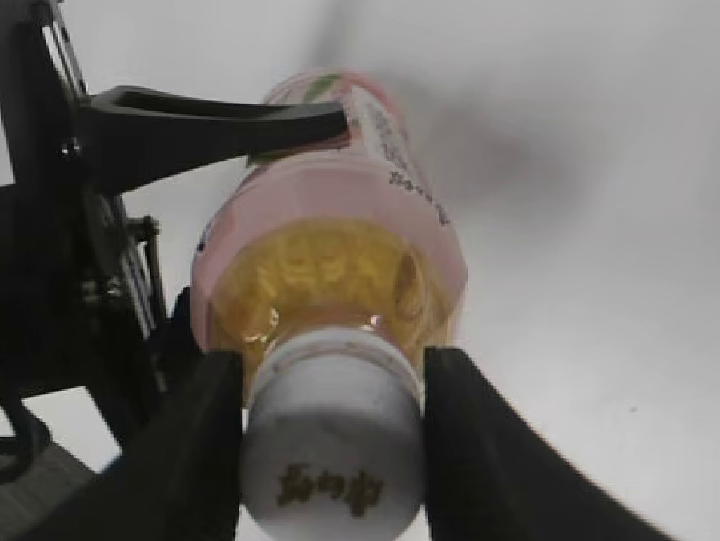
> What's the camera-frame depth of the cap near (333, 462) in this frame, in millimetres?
about 108 millimetres
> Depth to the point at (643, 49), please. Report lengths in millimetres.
about 299 millimetres
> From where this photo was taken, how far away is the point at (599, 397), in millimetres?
about 308 millimetres
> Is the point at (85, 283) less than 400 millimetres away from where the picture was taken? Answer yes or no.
yes
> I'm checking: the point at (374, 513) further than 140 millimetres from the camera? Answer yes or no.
no
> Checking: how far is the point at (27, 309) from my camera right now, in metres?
about 0.236 metres
